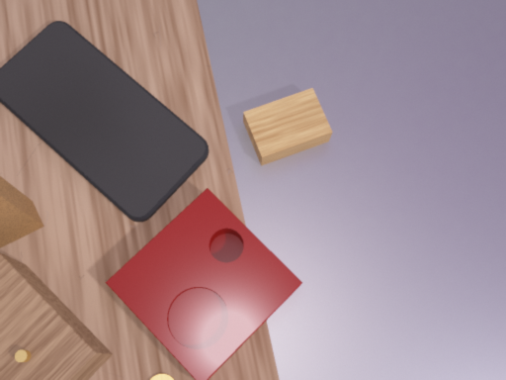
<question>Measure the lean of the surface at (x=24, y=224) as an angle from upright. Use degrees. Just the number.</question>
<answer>0</answer>
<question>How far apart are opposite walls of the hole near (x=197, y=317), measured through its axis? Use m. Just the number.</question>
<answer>0.036</answer>
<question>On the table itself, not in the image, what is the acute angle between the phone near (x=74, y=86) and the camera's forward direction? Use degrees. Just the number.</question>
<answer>53</answer>
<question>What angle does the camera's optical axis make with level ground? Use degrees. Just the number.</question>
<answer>74</answer>
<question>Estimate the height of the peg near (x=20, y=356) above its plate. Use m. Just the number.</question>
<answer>0.006</answer>
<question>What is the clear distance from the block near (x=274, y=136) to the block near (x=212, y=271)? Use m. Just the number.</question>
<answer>0.040</answer>
